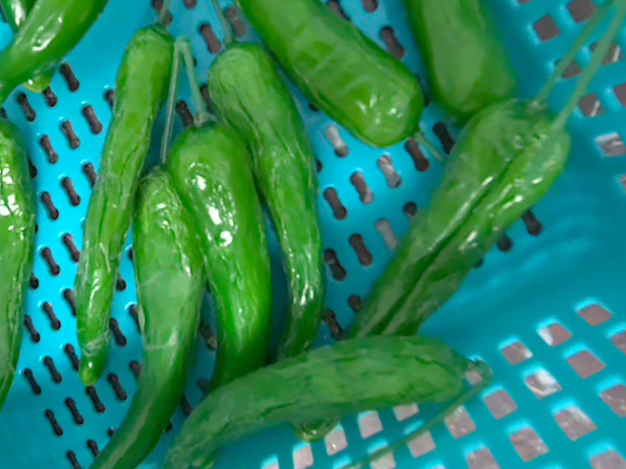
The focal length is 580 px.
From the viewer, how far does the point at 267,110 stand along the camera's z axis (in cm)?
15.5

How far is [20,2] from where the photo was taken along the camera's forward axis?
0.504 ft

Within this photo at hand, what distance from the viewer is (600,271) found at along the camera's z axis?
0.17 m

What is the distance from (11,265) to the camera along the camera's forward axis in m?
0.17

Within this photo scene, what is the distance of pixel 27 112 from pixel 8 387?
0.276 ft

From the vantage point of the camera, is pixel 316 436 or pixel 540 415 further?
pixel 316 436

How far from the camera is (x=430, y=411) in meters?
0.16

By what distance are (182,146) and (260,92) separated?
0.03 m

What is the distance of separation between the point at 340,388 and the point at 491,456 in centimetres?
3.6

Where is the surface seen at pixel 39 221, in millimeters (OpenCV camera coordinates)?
(-91, -4, 178)

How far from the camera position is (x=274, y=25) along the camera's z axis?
154 mm

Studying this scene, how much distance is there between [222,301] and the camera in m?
0.16

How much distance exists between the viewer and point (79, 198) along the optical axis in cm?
18.2

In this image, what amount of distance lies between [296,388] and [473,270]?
6.4 cm

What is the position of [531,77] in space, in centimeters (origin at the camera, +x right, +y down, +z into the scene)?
(5.7, -4.0, 17.0)

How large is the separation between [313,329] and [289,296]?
0.036 feet

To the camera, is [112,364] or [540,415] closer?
[540,415]

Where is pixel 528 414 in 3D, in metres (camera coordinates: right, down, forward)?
(0.047, 0.038, 0.148)

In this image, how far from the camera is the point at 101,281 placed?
160 millimetres

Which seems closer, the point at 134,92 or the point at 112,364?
the point at 134,92

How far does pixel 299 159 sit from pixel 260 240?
0.02 meters
